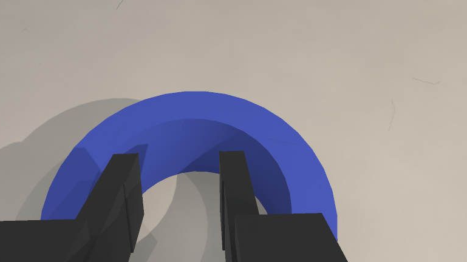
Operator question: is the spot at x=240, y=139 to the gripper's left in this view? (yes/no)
no

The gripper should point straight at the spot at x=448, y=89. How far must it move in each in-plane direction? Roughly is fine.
160 mm to the right and 4 mm up.

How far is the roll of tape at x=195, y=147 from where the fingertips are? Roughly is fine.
The roll of tape at x=195, y=147 is 55 mm away.

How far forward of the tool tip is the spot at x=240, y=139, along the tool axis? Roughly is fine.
It's 39 mm.

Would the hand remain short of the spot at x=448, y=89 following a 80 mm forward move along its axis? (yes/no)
yes

